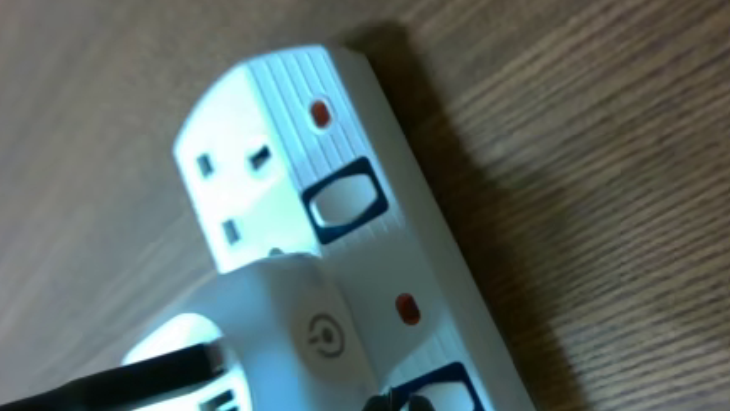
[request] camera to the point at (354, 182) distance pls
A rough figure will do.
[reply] Around 14 cm
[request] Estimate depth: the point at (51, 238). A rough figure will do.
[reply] Around 30 cm
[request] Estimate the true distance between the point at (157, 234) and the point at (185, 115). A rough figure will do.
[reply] Around 5 cm
